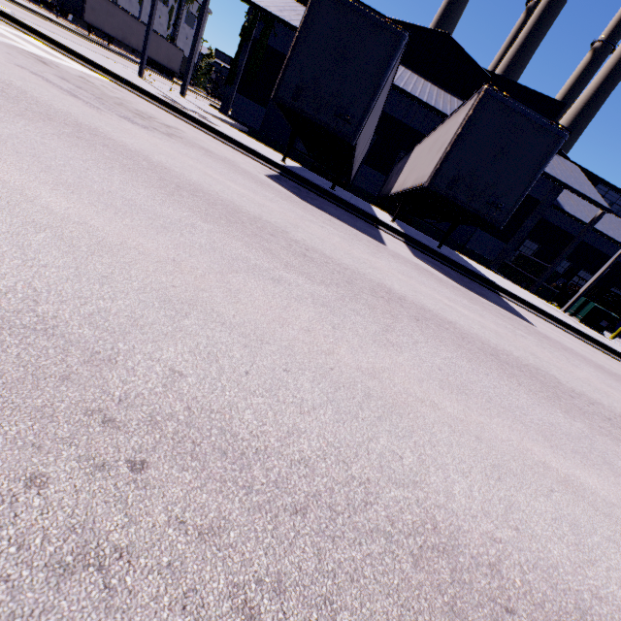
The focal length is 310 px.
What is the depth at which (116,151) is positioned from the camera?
421cm

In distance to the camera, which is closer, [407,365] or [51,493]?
[51,493]

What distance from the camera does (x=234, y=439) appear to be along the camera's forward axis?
1.42m

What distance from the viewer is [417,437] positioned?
2.06 m

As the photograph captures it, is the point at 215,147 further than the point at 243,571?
Yes

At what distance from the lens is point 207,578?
97 centimetres

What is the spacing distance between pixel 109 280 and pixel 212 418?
1152 mm

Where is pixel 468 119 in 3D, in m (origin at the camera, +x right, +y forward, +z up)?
(4.27, 8.41, 5.16)

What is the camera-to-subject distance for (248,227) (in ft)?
13.6

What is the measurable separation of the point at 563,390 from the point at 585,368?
11.5 feet

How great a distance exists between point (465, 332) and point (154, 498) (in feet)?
15.7

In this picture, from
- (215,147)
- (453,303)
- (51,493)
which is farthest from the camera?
(215,147)

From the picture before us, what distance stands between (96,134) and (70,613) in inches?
217

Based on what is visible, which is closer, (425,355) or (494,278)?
(425,355)

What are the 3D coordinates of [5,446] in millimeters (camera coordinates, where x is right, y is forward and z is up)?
(-990, 1007, -442)

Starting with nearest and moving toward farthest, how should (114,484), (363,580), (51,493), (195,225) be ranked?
(51,493) → (114,484) → (363,580) → (195,225)

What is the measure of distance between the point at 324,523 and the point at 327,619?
0.30m

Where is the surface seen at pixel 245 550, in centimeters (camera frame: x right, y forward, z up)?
(-22, 108, -83)

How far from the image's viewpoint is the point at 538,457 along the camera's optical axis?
8.52ft

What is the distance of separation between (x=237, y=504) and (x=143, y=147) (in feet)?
18.9

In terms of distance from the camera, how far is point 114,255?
2.17m

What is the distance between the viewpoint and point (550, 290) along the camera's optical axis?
18.5 meters

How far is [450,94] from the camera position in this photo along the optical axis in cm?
2003
